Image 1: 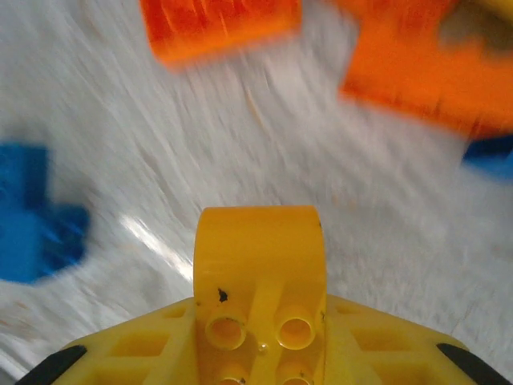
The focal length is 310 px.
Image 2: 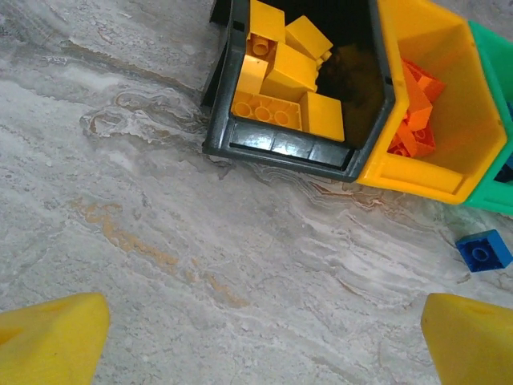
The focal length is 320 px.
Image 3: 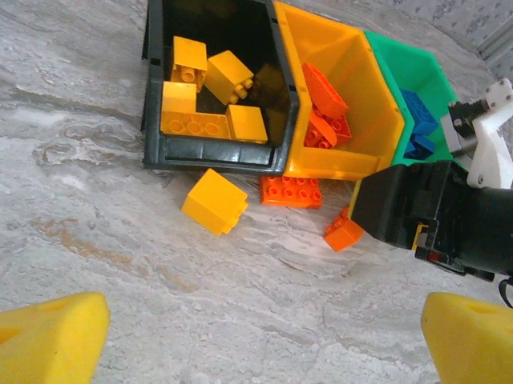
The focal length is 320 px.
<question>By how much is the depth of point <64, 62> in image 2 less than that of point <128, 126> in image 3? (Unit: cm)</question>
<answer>6.6 cm</answer>
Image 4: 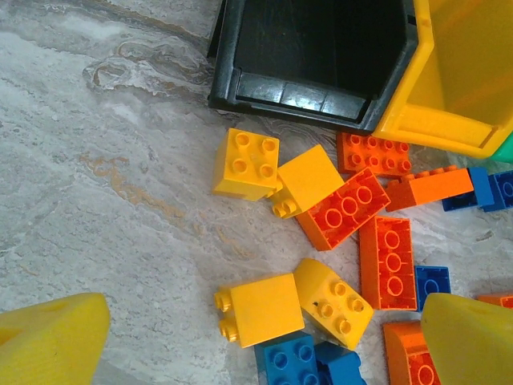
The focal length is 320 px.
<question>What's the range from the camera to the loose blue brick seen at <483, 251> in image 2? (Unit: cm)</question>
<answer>approximately 28.9 cm</answer>
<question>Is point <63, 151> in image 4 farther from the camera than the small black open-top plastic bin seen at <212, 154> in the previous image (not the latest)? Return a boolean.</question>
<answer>false</answer>
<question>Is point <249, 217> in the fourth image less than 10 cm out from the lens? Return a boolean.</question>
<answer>false</answer>
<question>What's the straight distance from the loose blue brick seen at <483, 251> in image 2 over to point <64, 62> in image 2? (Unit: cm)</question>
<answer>approximately 37.9 cm</answer>
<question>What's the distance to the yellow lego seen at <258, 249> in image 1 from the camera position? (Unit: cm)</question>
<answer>approximately 7.5 cm</answer>
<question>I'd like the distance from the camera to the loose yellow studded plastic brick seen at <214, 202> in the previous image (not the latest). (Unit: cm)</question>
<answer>approximately 24.3 cm</answer>
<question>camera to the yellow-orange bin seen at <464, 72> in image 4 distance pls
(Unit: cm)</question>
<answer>approximately 28.5 cm</answer>
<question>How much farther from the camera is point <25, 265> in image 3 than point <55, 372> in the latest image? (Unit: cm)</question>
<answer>13.1 cm</answer>
